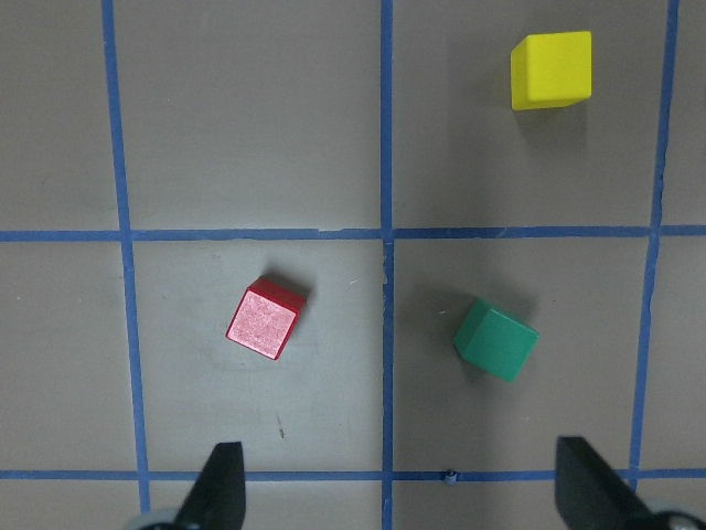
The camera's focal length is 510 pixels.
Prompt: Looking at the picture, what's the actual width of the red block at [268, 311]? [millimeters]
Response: about 48 millimeters

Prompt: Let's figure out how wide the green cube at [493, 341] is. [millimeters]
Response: about 62 millimeters

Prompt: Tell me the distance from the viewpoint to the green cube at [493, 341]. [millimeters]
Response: about 429 millimeters

